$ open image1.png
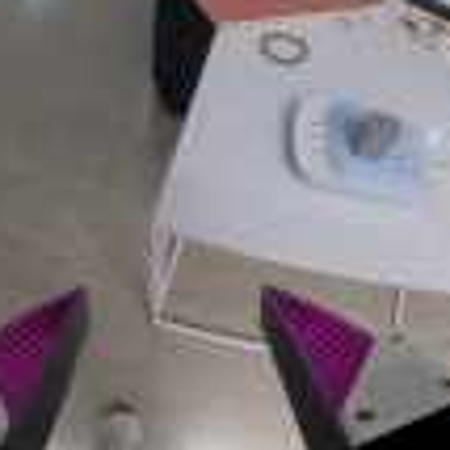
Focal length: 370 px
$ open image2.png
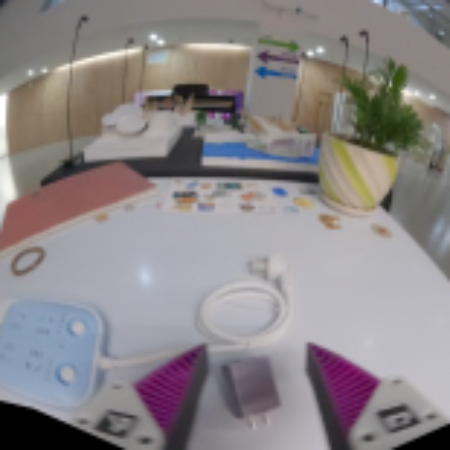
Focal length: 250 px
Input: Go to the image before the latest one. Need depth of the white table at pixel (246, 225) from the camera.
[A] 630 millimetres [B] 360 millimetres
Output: [B]
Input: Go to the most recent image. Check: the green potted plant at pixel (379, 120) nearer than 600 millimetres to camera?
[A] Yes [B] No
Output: [A]
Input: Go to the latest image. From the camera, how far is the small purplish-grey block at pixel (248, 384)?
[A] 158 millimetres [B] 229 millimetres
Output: [A]
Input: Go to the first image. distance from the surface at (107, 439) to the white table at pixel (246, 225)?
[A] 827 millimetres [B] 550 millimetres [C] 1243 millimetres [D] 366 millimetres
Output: [A]
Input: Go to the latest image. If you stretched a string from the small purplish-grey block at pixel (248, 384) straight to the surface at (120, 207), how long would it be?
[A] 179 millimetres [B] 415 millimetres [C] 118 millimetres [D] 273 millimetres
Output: [B]
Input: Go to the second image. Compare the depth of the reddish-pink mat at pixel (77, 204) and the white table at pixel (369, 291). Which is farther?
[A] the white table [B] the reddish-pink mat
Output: [B]
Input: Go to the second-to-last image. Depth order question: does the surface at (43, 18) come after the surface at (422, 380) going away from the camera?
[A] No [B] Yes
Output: [B]
